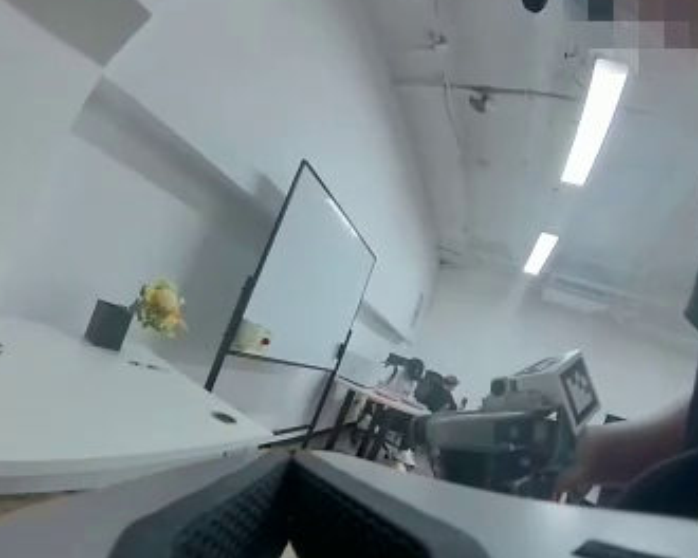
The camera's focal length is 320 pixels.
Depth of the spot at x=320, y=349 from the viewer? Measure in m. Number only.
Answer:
1.932
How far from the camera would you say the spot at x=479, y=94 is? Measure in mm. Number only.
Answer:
2076
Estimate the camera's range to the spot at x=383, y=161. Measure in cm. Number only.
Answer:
255.9
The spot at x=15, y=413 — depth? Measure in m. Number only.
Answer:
0.260
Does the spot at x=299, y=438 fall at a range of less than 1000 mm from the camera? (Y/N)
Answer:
N
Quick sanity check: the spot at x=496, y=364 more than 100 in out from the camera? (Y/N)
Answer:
Y
